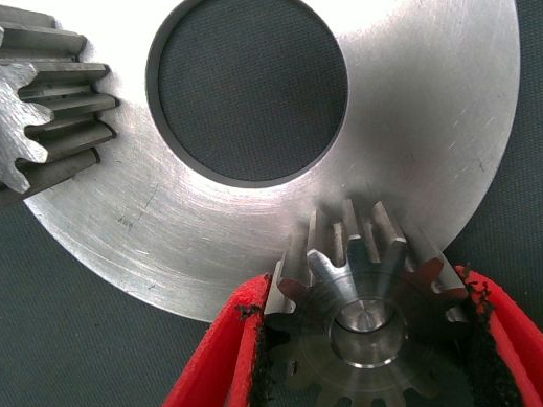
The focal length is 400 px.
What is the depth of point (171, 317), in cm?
12.4
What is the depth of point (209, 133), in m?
0.110
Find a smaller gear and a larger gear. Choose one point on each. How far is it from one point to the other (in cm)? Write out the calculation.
Smaller gear: at (44, 128), depth: about 8.2 cm
Larger gear: at (365, 314), depth: about 8.4 cm
Difference across the image: about 7.7 cm
Depth difference = 8.4 - 8.2 = 0.2 cm
Distance = sqrt(difference across the image^2 + depth difference^2) = sqrt(7.7^2 + 0.2^2) = 7.7 cm
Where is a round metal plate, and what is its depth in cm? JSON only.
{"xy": [425, 34], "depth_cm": 10.1}
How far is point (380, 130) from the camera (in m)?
0.107
